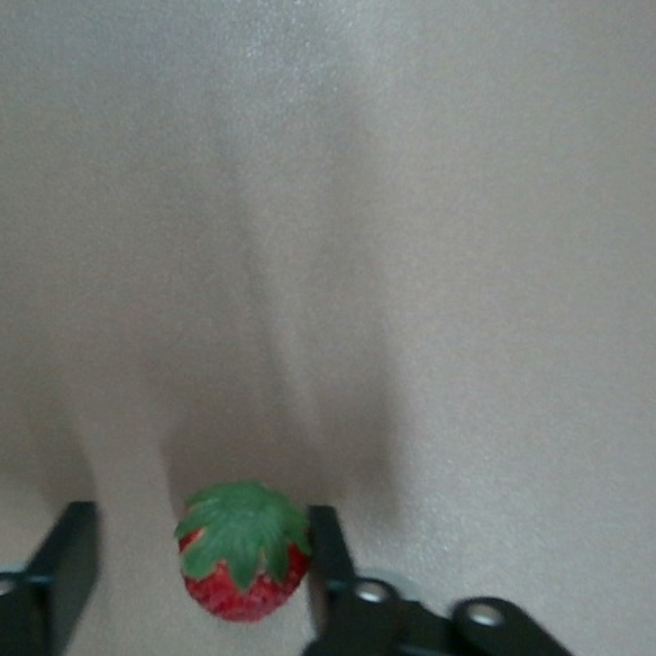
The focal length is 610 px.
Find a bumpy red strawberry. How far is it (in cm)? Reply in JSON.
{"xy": [242, 533], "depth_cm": 13.3}
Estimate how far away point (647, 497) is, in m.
0.15
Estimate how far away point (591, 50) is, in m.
0.14
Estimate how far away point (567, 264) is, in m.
0.15
